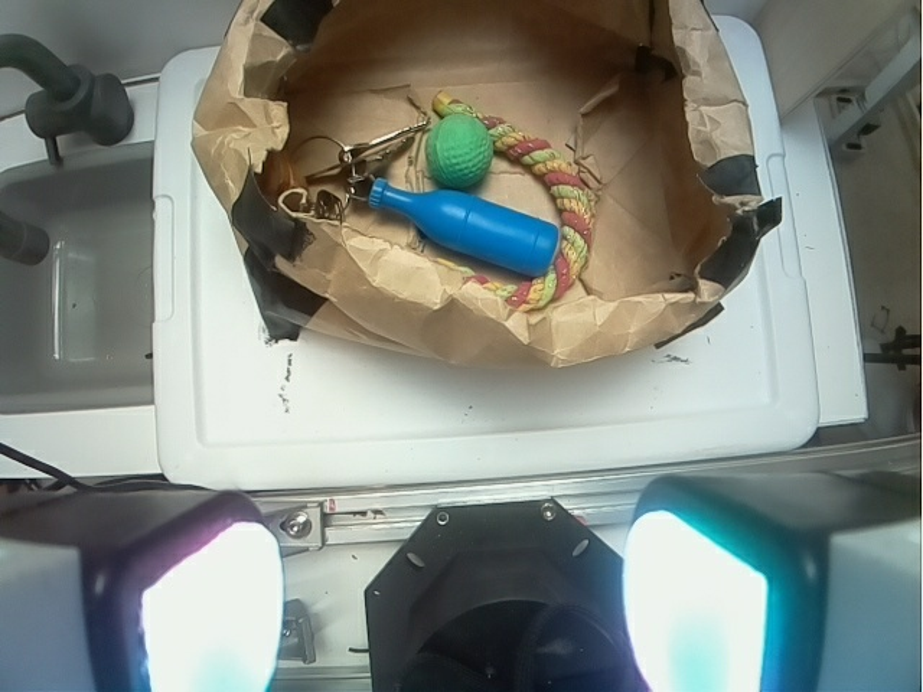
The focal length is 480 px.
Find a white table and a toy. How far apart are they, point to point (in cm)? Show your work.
White table: pixel (476, 418), depth ≈ 28.8 cm
Toy: pixel (467, 225), depth ≈ 27.0 cm
Difference in the image plane ≈ 11.2 cm
Depth difference = 28.8 - 27.0 = 1.8 cm
Distance = √(difference in the image plane² + depth difference²) = √(11.2² + 1.8²) = 11.3 cm
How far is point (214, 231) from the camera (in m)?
0.302
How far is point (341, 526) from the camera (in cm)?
28.5
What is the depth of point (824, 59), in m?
0.255
